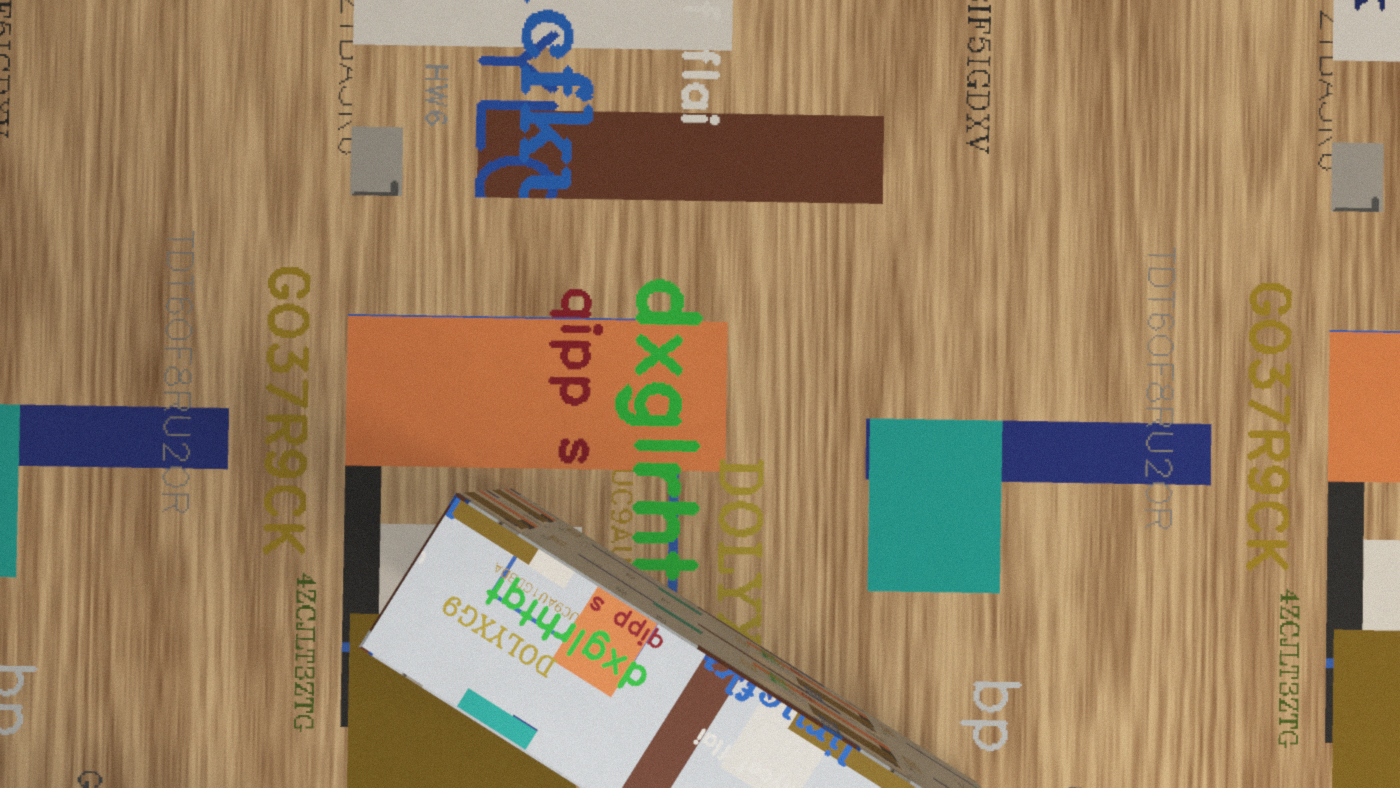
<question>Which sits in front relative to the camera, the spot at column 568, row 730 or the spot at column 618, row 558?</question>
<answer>The spot at column 568, row 730</answer>
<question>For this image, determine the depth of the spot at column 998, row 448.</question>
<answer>117.4 centimetres</answer>
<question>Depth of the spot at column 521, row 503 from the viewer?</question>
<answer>109.9 centimetres</answer>
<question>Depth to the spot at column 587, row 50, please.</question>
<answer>117.8 centimetres</answer>
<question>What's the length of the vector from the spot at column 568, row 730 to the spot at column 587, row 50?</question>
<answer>35.2 centimetres</answer>
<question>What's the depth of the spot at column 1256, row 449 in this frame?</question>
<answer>117.4 centimetres</answer>
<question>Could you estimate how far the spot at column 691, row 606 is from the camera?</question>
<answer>113.3 centimetres</answer>
